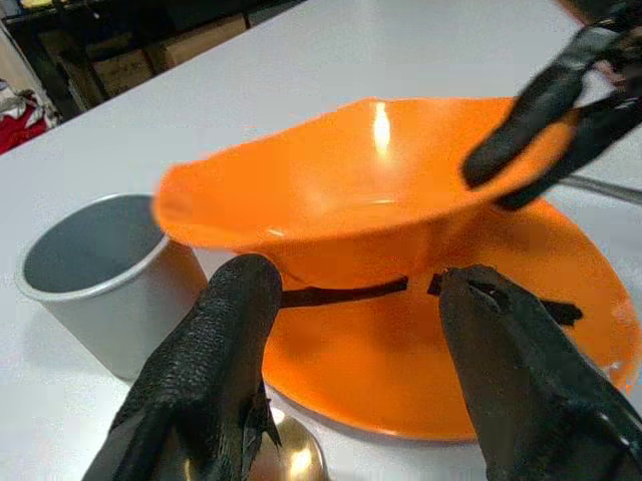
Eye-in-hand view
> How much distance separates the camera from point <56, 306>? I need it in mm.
It's about 194 millimetres away.
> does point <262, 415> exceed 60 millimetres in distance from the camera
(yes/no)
yes
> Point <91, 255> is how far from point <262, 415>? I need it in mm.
Roughly 213 millimetres.
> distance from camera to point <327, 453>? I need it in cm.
About 20.0 centimetres.
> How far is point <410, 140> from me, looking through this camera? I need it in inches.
11.0 inches, roughly.
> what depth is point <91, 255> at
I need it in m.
It's about 0.247 metres away.
